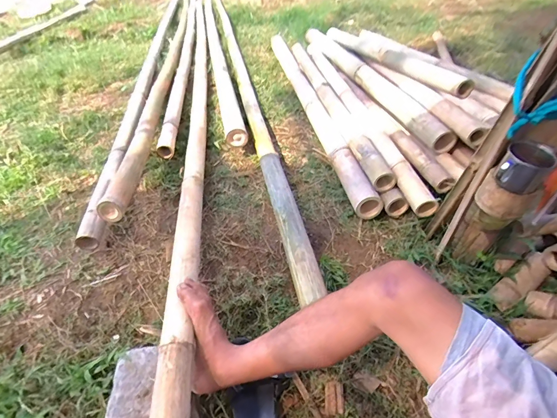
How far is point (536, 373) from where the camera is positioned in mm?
447

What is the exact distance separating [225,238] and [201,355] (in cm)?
38.3

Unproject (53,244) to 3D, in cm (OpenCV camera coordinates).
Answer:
(-70.0, 11.1, 106.4)

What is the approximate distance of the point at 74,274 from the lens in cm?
96.0

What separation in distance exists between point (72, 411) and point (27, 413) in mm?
91

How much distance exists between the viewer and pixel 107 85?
6.699ft

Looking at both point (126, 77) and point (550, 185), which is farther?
point (126, 77)

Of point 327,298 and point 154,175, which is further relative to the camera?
point 154,175

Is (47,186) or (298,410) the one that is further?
(47,186)

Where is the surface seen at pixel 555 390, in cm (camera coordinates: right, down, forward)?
(35.1, 22.9, 43.4)

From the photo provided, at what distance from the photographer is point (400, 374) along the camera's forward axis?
78.9 centimetres

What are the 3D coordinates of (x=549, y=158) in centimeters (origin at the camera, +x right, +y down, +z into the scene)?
(49.9, -9.3, 63.2)

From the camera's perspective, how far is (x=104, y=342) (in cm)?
84.7

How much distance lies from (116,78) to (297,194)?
1642mm

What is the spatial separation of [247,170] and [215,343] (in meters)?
0.698

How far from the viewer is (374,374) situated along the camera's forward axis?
2.601 ft

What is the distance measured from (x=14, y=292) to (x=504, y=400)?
3.734ft

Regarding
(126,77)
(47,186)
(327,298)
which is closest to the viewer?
(327,298)

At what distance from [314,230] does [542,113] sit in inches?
23.87

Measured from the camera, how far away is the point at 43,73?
87.47 inches

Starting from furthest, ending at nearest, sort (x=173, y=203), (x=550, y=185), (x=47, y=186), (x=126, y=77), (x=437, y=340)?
(x=126, y=77)
(x=47, y=186)
(x=173, y=203)
(x=550, y=185)
(x=437, y=340)

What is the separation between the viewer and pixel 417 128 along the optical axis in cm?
107.9

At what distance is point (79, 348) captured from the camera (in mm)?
838
